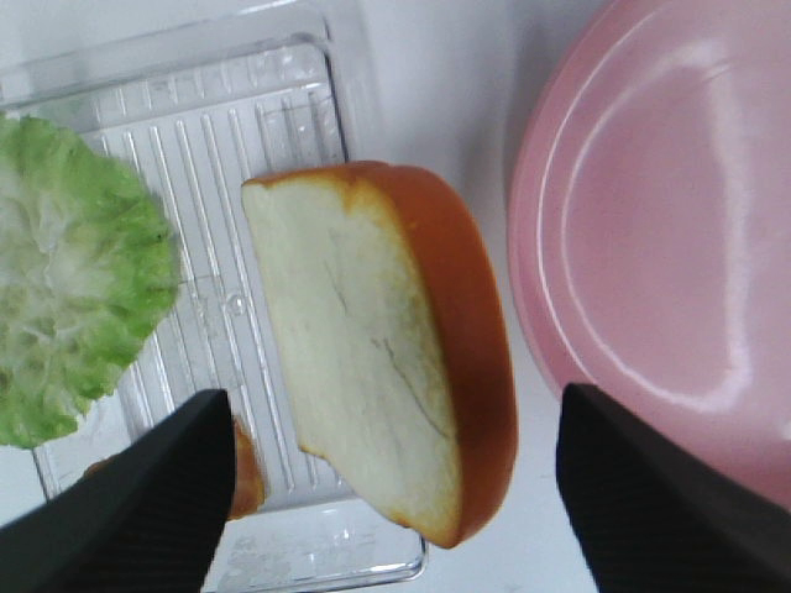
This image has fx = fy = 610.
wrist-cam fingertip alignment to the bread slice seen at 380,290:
left by 2 mm, then up by 17 mm
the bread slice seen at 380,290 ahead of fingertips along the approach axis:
29 mm
